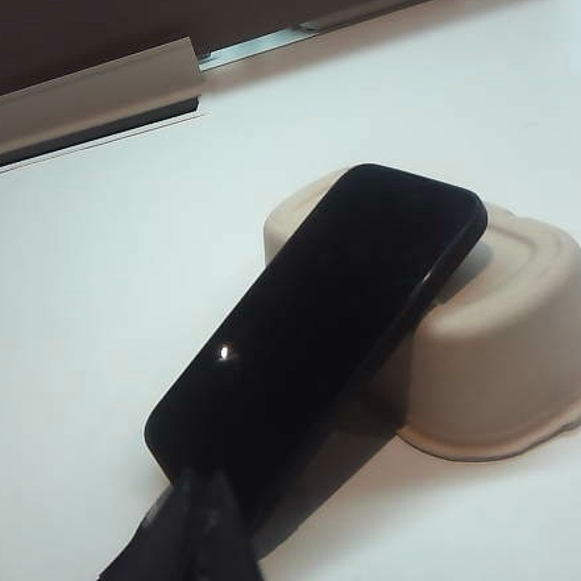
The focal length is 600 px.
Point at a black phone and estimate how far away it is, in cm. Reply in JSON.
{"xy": [252, 409], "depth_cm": 23.2}
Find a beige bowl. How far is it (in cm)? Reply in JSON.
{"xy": [519, 351], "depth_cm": 21.8}
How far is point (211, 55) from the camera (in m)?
0.786
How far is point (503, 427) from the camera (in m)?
0.226
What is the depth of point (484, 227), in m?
0.230
